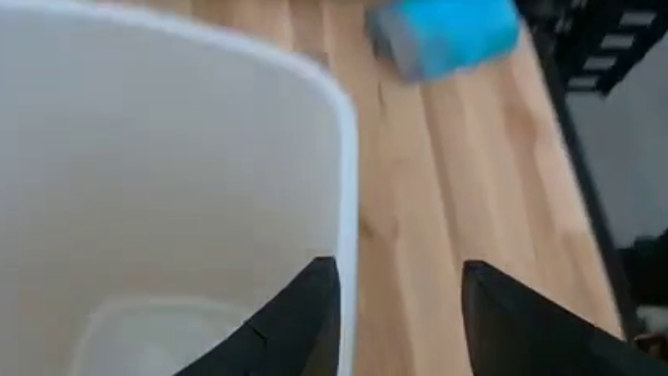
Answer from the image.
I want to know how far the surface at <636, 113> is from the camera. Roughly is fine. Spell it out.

One hundred forty-eight centimetres.

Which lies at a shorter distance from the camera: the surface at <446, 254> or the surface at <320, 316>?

The surface at <320, 316>.

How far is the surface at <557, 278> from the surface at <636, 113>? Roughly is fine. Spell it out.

One hundred twenty-six centimetres.

